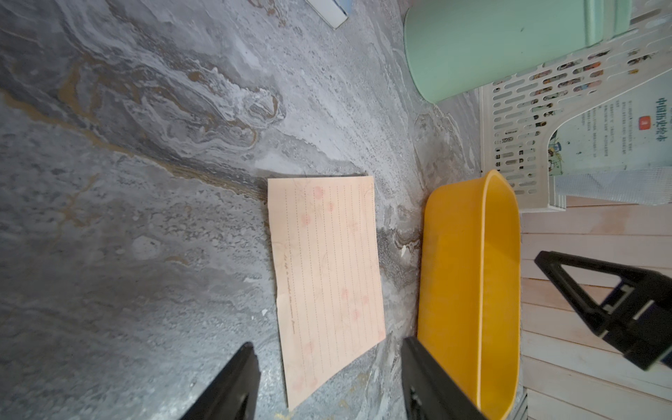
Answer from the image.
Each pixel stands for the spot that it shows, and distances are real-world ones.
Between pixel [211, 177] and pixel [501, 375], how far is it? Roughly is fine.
15 inches
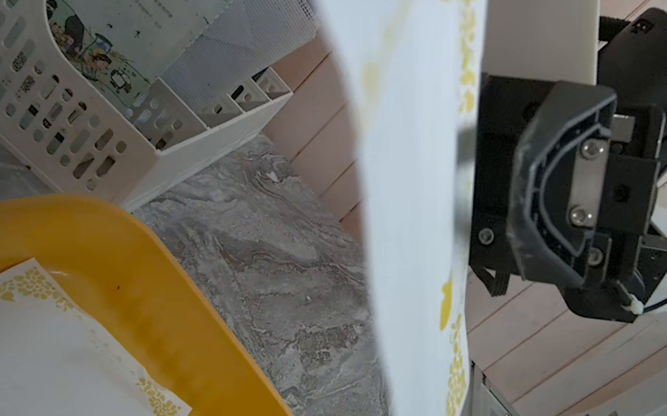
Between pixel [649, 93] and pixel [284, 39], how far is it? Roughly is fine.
14 inches
